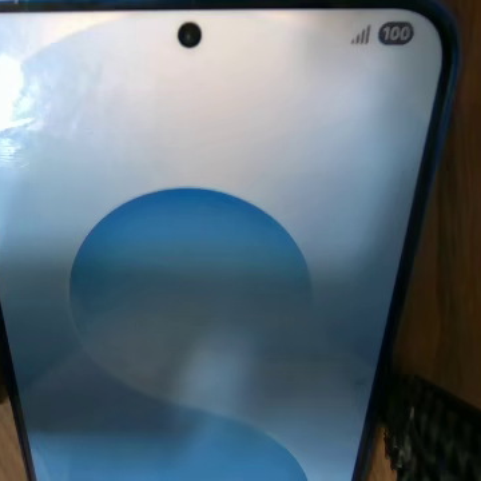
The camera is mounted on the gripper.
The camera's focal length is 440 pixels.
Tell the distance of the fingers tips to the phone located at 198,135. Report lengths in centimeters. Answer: 5.7
